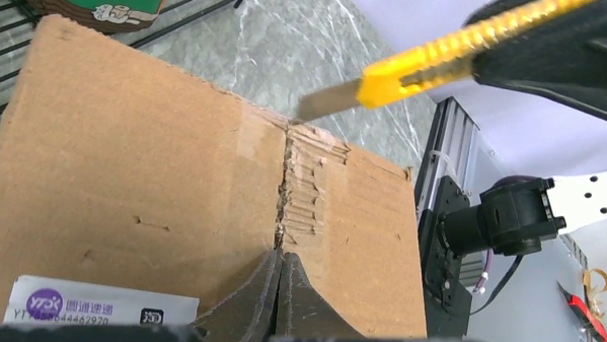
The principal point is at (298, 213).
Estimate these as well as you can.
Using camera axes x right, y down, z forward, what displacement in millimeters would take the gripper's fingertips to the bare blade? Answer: (20, -65, 15)
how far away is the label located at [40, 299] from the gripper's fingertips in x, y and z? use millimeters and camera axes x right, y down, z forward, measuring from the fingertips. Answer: (-60, 4, -49)
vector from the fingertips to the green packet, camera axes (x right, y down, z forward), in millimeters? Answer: (-130, -171, 133)
